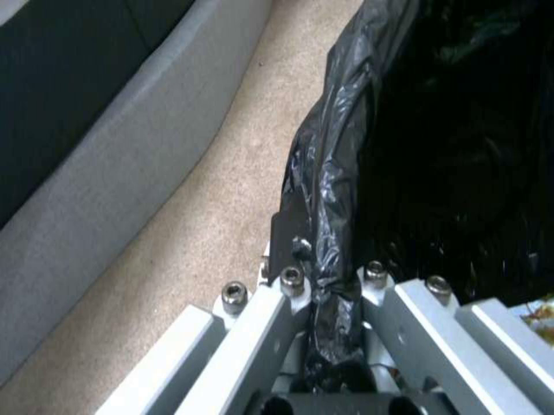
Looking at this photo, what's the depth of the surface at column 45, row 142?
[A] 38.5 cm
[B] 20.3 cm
A
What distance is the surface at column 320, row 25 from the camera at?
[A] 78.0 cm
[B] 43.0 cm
A
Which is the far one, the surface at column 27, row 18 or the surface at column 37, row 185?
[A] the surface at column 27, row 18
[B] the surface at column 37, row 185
B
